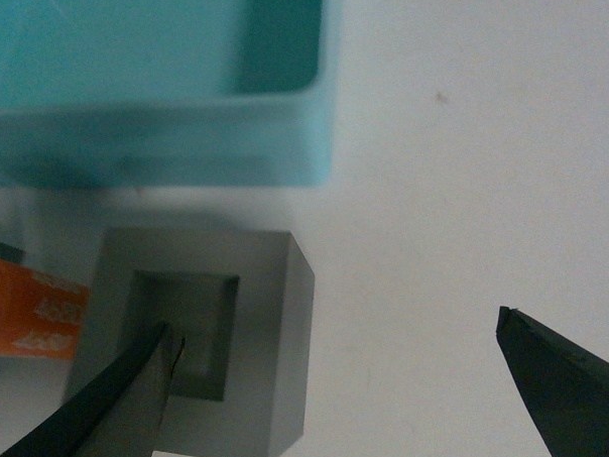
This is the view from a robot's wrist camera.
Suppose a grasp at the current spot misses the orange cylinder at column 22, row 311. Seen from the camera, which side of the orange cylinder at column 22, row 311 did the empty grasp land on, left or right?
right
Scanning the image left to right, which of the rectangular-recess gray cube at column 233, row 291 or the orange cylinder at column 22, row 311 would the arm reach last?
the rectangular-recess gray cube
